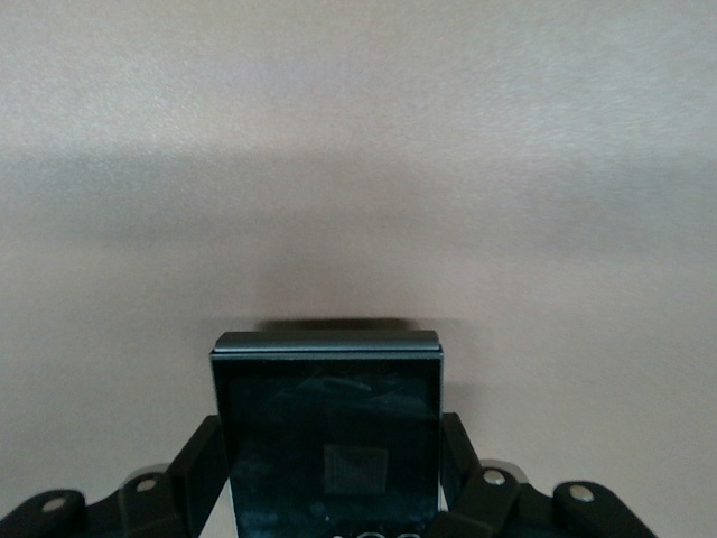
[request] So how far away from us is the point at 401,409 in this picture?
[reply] 13.4 cm
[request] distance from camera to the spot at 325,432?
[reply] 13.6 cm
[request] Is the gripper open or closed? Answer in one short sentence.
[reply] The gripper looks open, with its black linkages spread out to both sides.
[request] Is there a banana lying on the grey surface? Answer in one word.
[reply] No
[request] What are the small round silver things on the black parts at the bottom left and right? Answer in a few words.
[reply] Metal pins or bolt heads
